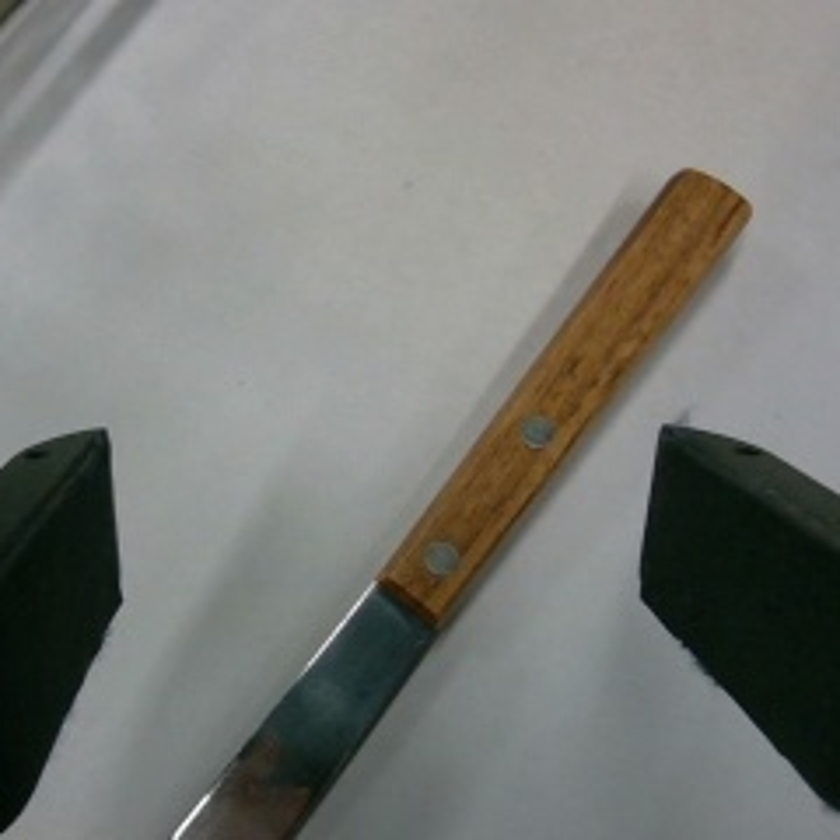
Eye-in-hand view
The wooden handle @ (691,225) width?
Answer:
0.5 inches
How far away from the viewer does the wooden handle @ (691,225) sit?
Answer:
5.5 inches
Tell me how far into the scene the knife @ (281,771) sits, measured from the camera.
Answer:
4.7 inches
